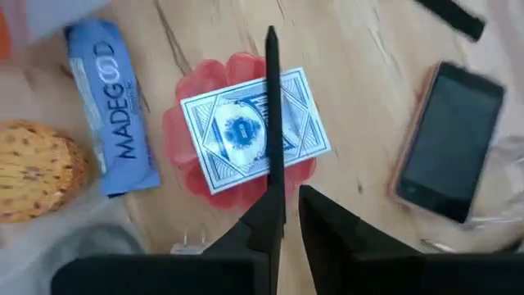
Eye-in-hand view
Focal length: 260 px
Are my fingertips within 34 millimetres of the card deck at (x=247, y=132)? Write 1 for yes and 0 for no. 0
